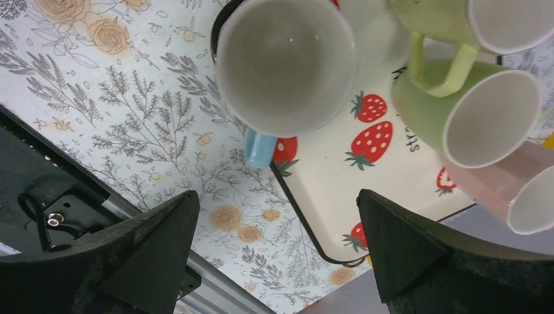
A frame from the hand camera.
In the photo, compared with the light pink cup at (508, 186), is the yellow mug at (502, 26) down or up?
up

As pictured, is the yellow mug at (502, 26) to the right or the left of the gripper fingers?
right

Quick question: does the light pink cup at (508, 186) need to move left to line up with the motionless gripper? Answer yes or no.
Yes

